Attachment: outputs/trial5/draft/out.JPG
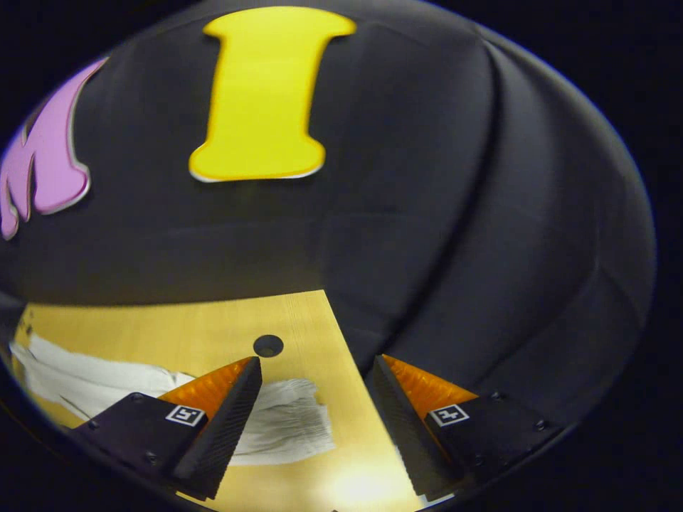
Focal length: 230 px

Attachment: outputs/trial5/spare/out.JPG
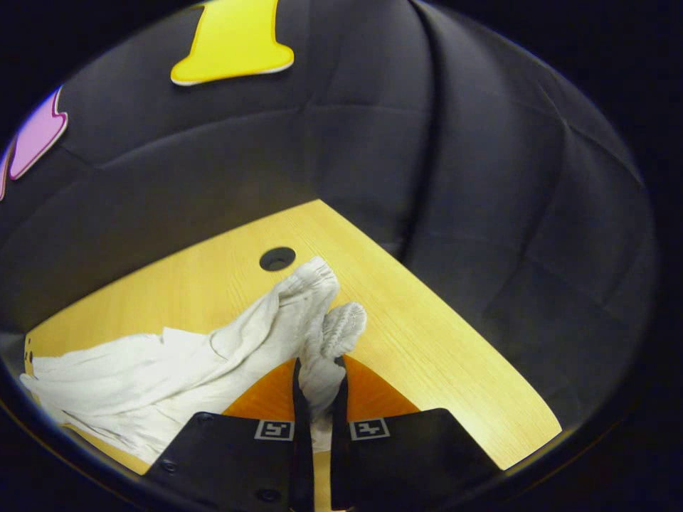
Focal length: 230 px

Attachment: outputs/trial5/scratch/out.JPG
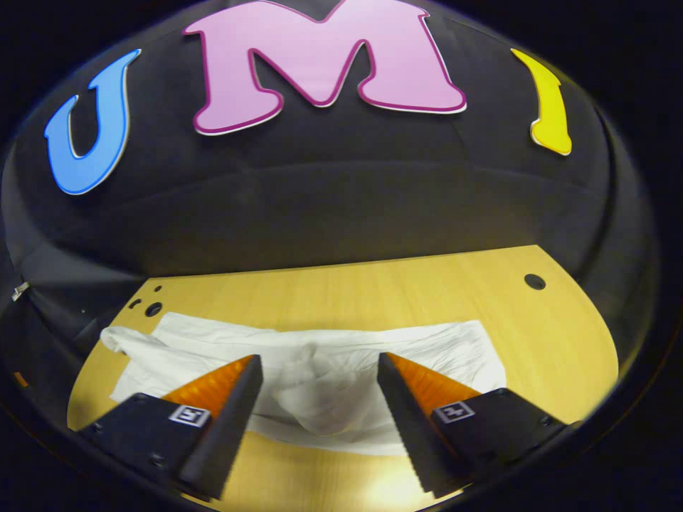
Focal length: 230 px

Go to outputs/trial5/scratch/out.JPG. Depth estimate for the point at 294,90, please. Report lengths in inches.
9.1 inches

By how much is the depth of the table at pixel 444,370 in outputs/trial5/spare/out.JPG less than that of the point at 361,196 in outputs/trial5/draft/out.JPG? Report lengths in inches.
6.2 inches

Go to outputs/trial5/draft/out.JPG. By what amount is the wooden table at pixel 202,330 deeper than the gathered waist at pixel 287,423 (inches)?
5.8 inches

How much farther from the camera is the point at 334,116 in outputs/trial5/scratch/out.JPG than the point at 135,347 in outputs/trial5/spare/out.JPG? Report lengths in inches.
3.8 inches

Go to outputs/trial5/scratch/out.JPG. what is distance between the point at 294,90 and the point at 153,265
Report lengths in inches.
24.8 inches

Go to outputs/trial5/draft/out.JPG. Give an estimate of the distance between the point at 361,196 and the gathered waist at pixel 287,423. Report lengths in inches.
14.8 inches

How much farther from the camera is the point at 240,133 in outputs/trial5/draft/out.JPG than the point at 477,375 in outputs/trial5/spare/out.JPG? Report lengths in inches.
1.9 inches

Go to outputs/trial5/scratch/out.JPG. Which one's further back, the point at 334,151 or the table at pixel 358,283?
The table at pixel 358,283

